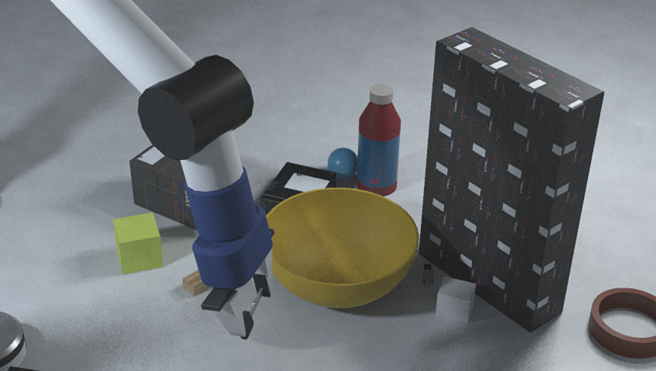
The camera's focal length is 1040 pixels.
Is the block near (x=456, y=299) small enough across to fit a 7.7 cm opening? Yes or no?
yes
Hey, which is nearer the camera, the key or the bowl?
the key
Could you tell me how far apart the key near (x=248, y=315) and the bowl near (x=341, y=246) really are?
30.2 cm
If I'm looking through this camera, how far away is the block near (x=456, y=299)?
118.1 cm
